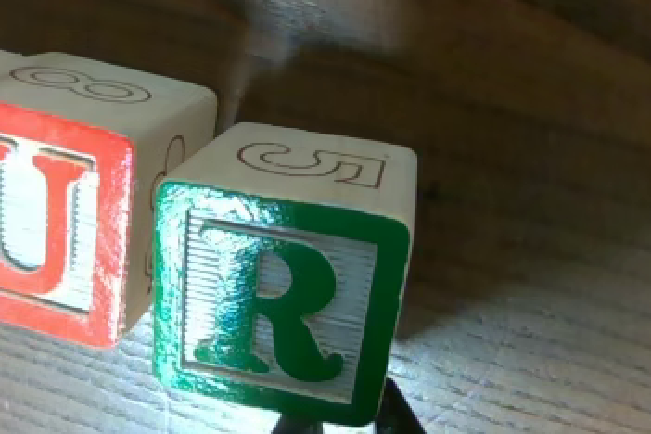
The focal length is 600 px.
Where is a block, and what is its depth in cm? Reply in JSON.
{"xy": [286, 206], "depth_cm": 6.7}
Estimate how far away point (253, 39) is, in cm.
9.2
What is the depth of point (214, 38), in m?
0.092
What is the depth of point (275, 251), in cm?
6.9
